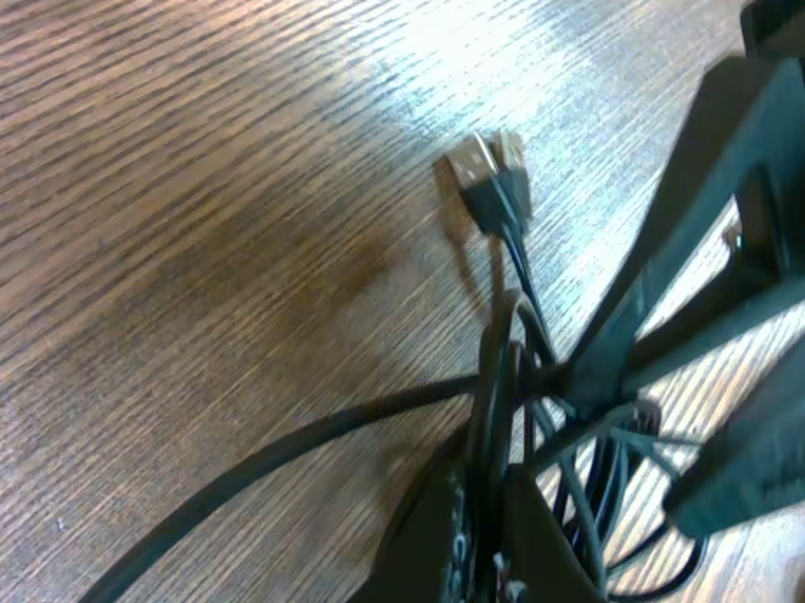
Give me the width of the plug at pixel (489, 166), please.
In reality, the plug at pixel (489, 166) is 23 millimetres wide.
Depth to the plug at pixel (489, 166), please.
The plug at pixel (489, 166) is at a depth of 173 millimetres.
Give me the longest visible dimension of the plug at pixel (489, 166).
Based on the photo, the length of the plug at pixel (489, 166) is estimated at 32 millimetres.
